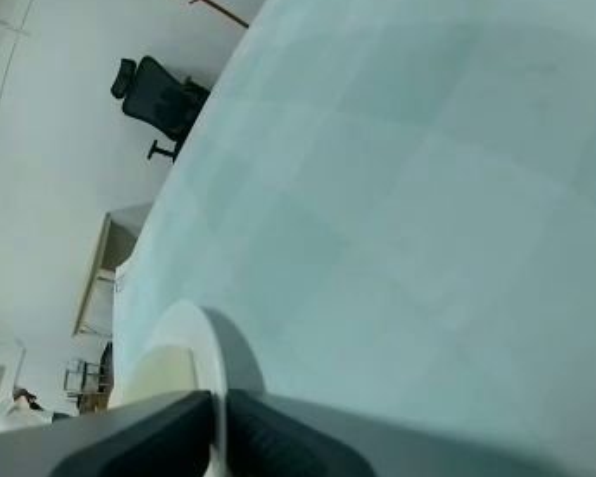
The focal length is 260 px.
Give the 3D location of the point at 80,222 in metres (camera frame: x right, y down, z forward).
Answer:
(-2.270, -0.232, 2.133)

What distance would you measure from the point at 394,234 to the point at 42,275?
369.2cm

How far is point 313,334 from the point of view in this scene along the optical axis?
10.3 centimetres

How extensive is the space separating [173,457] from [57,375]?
461.9cm

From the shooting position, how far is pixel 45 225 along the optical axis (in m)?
1.933

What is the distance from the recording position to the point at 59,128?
1.651 metres

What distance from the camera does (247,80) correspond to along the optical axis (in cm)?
23.9

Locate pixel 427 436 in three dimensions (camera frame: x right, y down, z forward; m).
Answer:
(0.041, 0.054, 0.063)

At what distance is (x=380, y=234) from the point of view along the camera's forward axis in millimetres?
99

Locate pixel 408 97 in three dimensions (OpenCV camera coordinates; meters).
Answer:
(0.049, -0.059, 0.108)

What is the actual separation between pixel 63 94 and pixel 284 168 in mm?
2728

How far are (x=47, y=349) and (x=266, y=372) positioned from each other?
4.808 meters

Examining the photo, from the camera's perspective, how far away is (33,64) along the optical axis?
128.2 centimetres

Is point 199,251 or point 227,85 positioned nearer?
point 199,251

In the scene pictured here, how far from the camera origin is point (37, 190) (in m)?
1.750

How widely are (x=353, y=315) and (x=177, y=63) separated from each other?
2.653m

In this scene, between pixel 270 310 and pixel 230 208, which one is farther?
pixel 230 208

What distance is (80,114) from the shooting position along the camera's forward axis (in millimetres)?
1708

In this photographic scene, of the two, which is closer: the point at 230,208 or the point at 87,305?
the point at 230,208

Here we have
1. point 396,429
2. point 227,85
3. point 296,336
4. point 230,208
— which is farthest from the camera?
point 227,85

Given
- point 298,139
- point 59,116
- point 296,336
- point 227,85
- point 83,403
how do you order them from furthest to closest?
point 83,403 → point 59,116 → point 227,85 → point 298,139 → point 296,336

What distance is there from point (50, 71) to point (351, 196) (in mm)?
2826

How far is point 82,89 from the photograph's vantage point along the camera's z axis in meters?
1.618
